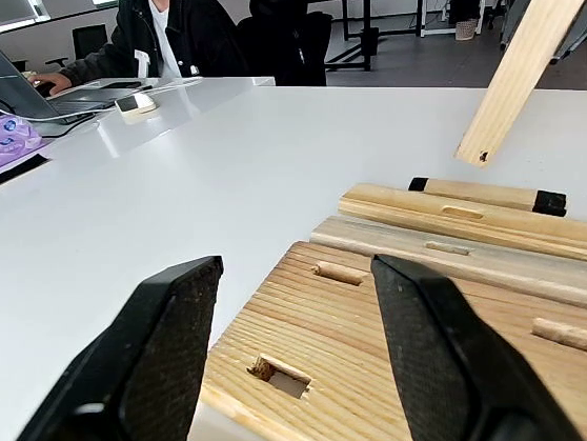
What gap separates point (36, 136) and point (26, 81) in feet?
0.417

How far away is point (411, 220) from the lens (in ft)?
0.941

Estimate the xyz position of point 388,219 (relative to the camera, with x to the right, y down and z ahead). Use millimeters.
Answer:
(89, -1, 300)

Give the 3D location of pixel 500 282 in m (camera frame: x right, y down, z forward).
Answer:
(0.140, 0.042, 0.218)

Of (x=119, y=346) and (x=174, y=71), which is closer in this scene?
(x=119, y=346)

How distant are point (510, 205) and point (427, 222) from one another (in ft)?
0.265

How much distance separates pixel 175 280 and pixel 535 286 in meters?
0.231

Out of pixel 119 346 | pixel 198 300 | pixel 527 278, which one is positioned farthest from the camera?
pixel 527 278

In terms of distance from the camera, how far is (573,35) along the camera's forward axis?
0.192 metres

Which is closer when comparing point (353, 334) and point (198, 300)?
point (198, 300)

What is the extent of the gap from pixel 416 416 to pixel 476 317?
27mm

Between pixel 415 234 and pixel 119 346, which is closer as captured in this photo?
pixel 119 346

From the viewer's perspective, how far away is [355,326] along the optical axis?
195 mm

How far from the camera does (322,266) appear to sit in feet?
0.814

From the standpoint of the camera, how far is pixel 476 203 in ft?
0.914

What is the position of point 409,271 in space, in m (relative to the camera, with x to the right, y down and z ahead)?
(0.029, 0.013, 0.079)

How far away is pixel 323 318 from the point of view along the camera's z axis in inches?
8.03

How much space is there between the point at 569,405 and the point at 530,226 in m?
0.143

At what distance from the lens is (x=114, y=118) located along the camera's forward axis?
0.815 m

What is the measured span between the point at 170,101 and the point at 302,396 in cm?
87.2

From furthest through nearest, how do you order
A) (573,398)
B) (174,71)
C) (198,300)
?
(174,71) → (573,398) → (198,300)

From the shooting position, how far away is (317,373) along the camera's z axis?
173 mm

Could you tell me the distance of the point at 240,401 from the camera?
0.165 meters
